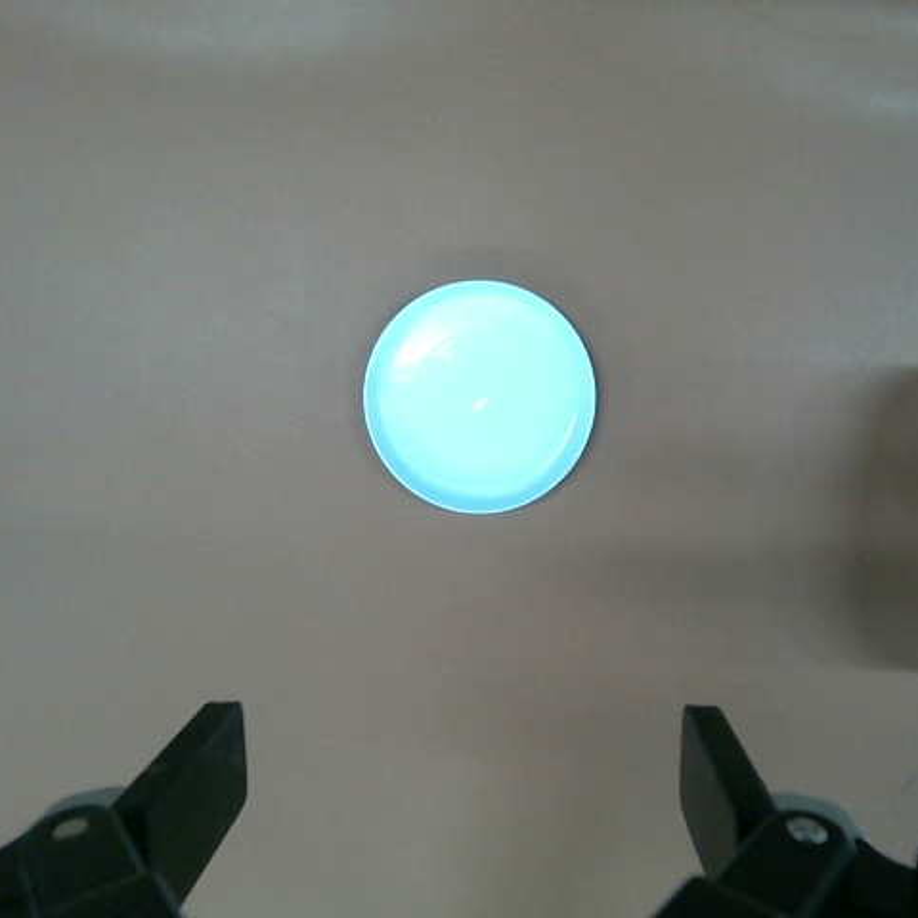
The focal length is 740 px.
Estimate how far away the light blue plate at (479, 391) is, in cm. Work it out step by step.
Physical size ≈ 18.6 cm
Edge pixels: (398, 478), (561, 314)
Size in pixels = sqrt((561 - 398)^2 + (478 - 314)^2) = 231 px
Distance = focal length * physical size / size in pixels = 740 * 18.6 / 231 = 59.6 cm
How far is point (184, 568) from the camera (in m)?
0.63
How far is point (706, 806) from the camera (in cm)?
13.2
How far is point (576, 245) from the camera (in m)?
0.60
